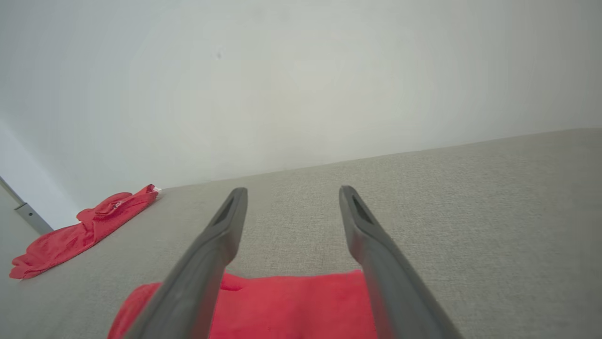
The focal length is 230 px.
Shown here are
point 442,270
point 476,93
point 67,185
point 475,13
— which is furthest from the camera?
point 67,185

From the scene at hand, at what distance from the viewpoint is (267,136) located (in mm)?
596

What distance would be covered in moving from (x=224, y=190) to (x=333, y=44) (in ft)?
1.190

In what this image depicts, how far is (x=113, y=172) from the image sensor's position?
0.798 metres

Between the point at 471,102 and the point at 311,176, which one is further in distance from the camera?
the point at 471,102

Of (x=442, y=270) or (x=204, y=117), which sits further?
(x=204, y=117)

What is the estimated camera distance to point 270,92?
1.770ft

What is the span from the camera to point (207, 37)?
0.512 m

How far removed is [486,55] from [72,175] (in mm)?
1334

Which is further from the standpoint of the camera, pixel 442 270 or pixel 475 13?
pixel 475 13

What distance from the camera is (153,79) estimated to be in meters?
0.591

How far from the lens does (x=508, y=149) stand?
324 mm

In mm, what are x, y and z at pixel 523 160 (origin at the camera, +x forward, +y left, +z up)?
(290, -290, 11)

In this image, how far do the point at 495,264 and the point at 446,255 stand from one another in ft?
0.117

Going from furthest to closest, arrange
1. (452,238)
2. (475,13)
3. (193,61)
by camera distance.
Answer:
(193,61)
(475,13)
(452,238)

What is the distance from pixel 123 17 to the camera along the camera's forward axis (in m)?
0.534

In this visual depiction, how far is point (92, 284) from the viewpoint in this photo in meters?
0.306

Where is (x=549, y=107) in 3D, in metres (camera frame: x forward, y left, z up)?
(0.426, -0.486, 0.119)

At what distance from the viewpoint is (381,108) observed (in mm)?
503

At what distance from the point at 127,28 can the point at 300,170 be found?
0.558 m

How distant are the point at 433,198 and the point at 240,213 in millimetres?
248

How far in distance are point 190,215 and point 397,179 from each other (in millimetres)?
333

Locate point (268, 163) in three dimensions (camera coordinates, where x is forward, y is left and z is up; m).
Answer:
(0.634, 0.086, 0.015)
